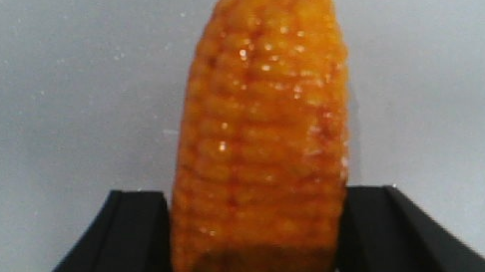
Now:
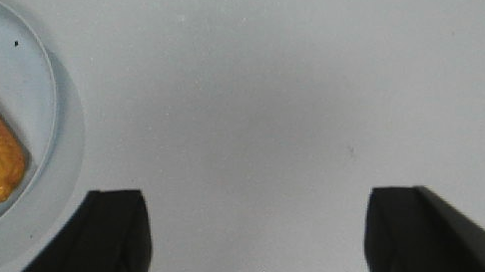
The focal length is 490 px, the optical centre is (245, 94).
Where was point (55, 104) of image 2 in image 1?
out of view
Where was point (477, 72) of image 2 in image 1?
out of view
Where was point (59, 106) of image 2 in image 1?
out of view
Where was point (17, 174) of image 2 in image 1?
out of view
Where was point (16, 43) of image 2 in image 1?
out of view
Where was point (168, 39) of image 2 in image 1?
out of view
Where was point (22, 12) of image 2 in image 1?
out of view
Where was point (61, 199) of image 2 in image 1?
out of view
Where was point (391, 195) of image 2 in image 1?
on the gripper
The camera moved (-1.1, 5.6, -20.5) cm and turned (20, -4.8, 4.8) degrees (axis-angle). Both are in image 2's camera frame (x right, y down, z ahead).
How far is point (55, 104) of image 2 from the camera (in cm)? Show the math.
Same point in image 1: out of view, so can't triangulate
Depth by eye ≈ 33.8 cm
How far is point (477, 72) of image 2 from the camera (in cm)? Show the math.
Same point in image 1: out of view, so can't triangulate
Depth by eye ≈ 32.6 cm
